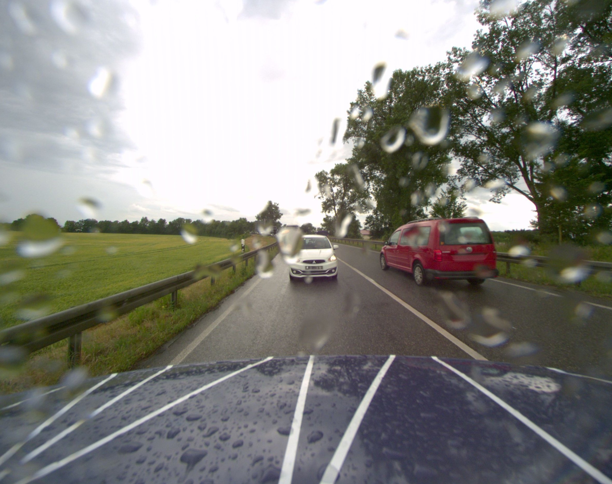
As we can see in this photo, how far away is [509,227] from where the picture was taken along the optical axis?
419cm

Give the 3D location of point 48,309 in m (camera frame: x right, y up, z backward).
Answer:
(-8.53, -2.23, -8.21)

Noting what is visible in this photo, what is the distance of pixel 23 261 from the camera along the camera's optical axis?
75.5 ft

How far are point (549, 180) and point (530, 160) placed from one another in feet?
68.6

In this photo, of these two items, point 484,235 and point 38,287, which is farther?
point 38,287

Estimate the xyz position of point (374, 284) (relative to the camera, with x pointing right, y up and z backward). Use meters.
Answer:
(2.21, -1.35, -7.55)

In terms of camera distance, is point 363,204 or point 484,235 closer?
point 484,235

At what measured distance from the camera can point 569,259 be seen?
507 inches

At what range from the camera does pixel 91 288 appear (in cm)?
1236

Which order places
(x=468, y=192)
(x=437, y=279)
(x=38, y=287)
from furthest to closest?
(x=468, y=192), (x=38, y=287), (x=437, y=279)

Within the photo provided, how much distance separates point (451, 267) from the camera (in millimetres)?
4904

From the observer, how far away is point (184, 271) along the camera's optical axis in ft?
55.7

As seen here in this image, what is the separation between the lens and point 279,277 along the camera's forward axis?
931 centimetres

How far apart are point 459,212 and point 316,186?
4544 cm

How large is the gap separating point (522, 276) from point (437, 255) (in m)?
1.55

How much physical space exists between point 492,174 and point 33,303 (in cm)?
4637

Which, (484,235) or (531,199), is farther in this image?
(531,199)

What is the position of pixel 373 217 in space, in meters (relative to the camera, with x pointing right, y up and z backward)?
(20.59, 7.29, -70.85)

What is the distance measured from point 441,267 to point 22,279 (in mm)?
21831

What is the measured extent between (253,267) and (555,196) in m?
18.7

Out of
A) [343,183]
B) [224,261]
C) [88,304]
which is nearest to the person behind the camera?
[88,304]

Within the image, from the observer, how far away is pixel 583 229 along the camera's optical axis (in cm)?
2478

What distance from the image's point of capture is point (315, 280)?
26.8 feet
